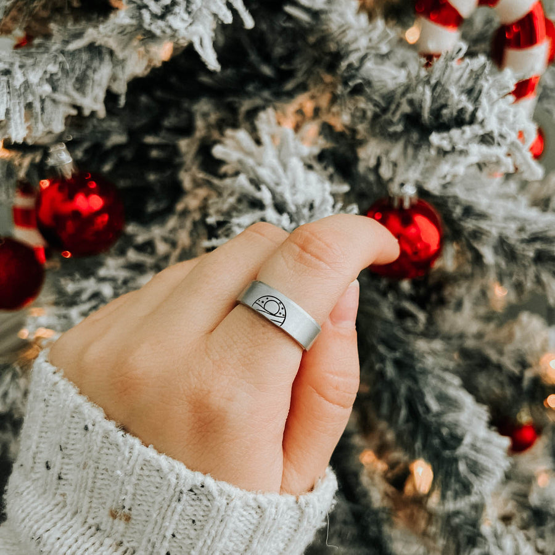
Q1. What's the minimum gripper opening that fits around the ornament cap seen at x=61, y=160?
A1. 1.4 centimeters.

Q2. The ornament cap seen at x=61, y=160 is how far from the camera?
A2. 37.9 centimeters.

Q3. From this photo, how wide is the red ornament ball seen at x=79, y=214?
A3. 5.9 centimeters.

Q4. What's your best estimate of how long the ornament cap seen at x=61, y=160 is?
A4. 2.2 centimeters.

